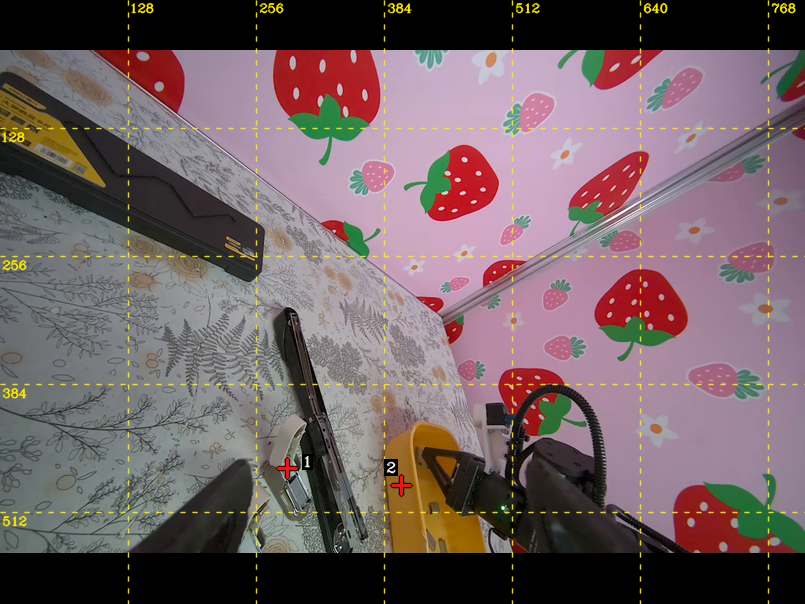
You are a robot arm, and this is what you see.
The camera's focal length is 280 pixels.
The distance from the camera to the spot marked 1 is 0.30m.
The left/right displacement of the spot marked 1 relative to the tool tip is 0.11m to the left.
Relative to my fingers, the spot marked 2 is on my right.
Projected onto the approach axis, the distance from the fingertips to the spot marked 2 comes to 0.19m.
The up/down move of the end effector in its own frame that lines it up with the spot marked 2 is 0.29m down.
